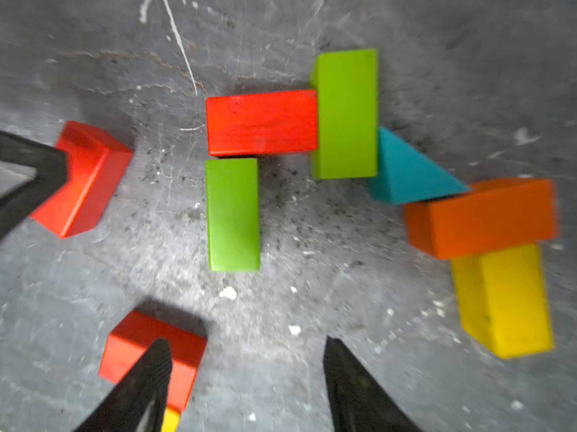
Q: Does the orange block @ <503, 216> lie on the left-hand or right-hand side of the gripper? Format: JSON
A: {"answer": "right"}
Q: Across and up/down, how far is the red block @ <268, 123> from where the TCP is pointing, in cm? Format: JSON Count left and down as positive.
A: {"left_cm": -0.7, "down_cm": -6.2}
Q: How far left or right should I steer the arm to line up with the yellow block @ <500, 291>, in cm? Format: JSON Positive means left.
A: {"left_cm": -13.2}
Q: What would it take, sideways and vertically, for the arm to point at the green block @ <345, 76>, in cm? Format: JSON Positive means left and down.
A: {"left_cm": -4.6, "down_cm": -8.3}
